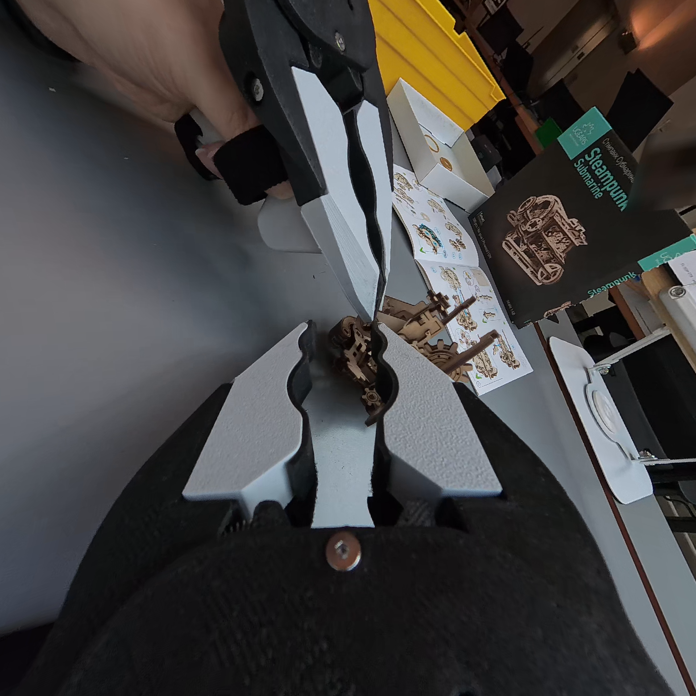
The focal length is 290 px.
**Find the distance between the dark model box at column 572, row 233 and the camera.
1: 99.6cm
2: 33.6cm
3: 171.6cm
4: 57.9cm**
2: 33.6cm

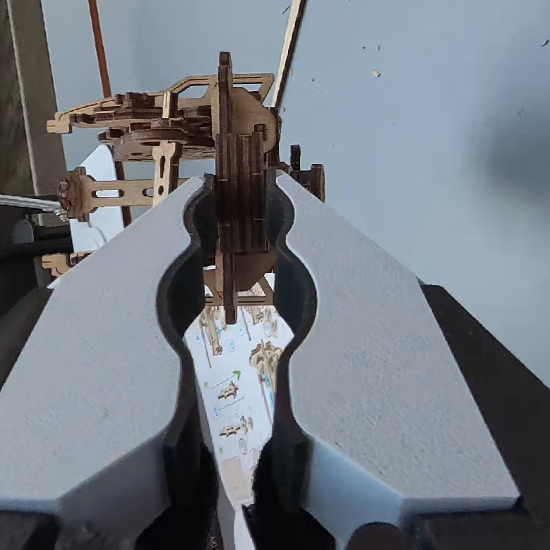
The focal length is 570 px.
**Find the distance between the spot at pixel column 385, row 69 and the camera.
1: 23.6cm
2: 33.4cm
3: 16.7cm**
1: 23.6cm

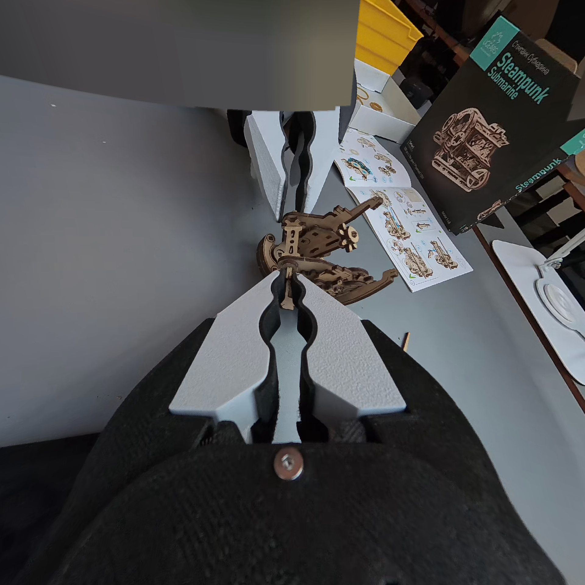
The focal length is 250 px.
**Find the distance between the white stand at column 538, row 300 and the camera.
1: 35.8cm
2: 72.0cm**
1: 35.8cm

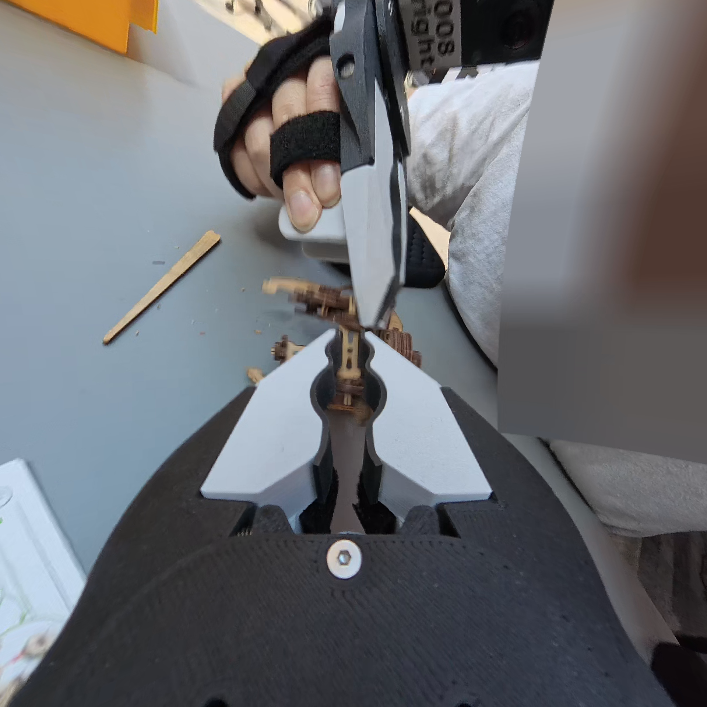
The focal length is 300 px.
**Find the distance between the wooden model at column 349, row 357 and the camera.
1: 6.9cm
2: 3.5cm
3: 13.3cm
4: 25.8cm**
3: 13.3cm

